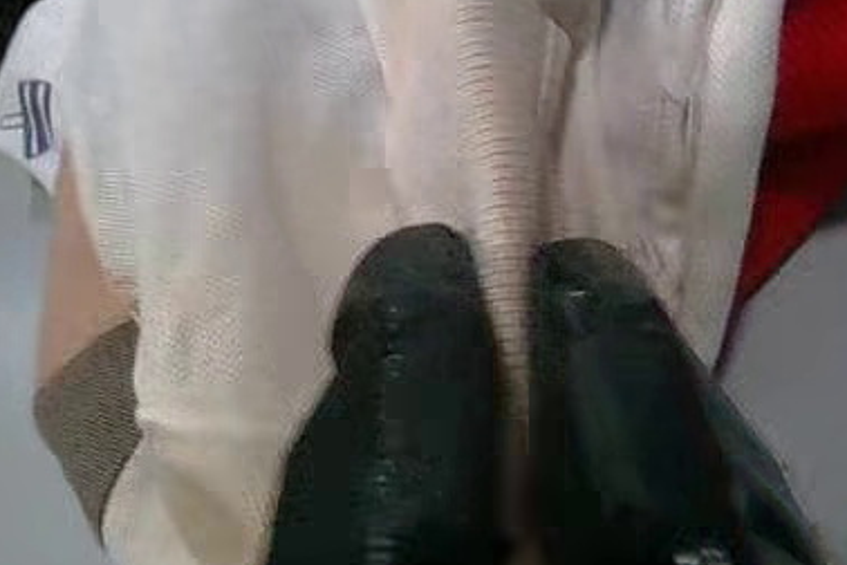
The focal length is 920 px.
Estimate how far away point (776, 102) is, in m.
0.120
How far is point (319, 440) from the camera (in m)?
0.070
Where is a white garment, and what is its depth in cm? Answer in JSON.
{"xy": [355, 34], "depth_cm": 13.4}
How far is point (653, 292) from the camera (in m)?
0.085
